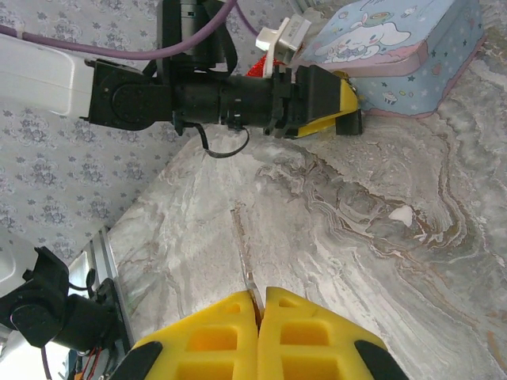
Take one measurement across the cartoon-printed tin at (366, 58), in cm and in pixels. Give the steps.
Physical size ≈ 19.4 cm
Opposite edges: (299, 58), (472, 58)
Size in pixels = 472 − 299 = 173 px
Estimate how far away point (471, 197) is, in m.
0.24
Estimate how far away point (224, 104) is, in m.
0.31
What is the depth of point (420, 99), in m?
0.30
